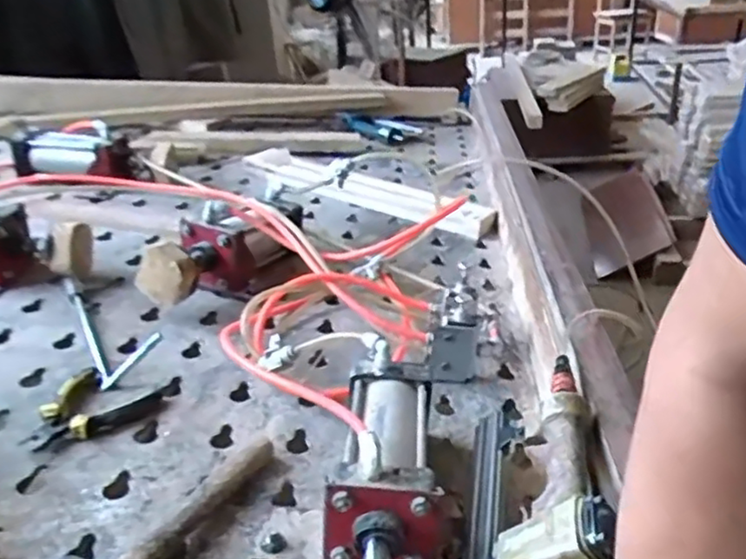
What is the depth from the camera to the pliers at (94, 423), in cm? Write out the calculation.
Opposite edges: (34, 448), (162, 401)
True span across the view ≈ 16.6 cm
Span in the image = √((162 − 34)² + (448 − 401)²) = 136 px
Focal length ≈ 670 px
Distance = focal length × true span / span in the image = 670 × 16.6 / 136 = 81.8 cm
